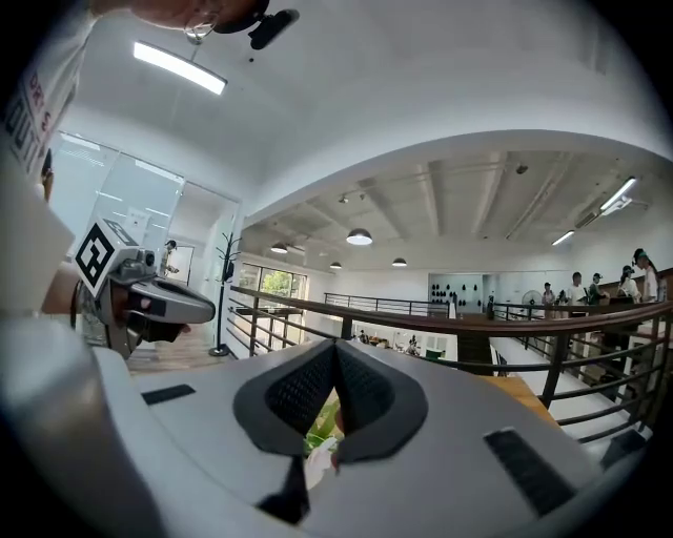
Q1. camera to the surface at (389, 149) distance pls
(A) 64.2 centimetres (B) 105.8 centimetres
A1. B

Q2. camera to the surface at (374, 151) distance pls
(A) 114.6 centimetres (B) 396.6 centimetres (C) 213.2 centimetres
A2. A

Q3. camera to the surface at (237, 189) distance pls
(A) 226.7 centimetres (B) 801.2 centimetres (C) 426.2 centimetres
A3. A

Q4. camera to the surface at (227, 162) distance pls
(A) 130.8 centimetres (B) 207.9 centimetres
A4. B

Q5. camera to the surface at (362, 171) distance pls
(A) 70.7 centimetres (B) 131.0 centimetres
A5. B

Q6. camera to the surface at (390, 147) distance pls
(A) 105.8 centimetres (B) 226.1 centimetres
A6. A

